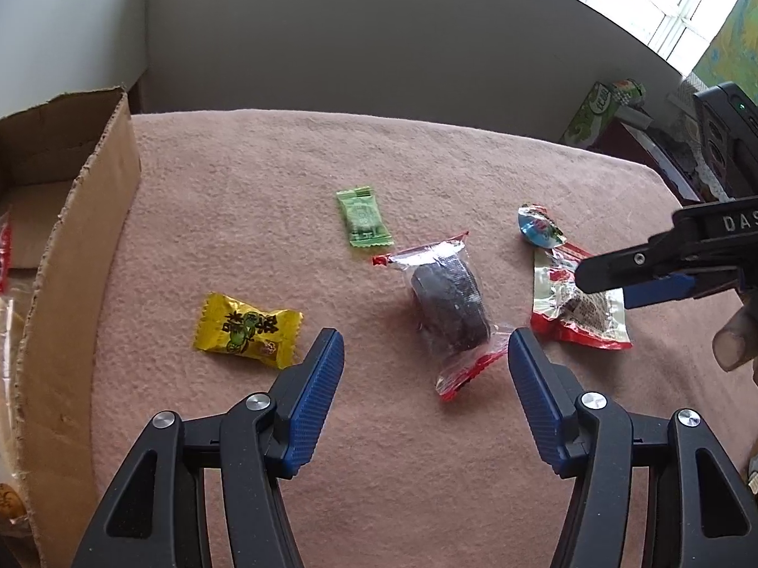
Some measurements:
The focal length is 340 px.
**Question:** Suppose the yellow candy located at <231, 326> is centered in the frame; which way should the camera turn to center the green packet located at <360, 211> instead, right or left?
1) left
2) right
**Answer:** 2

**Question:** Which arrow key, right or left, moves a cursor on this image from the green packet located at <360, 211> toward the yellow candy located at <231, 326>?
1) right
2) left
**Answer:** 2

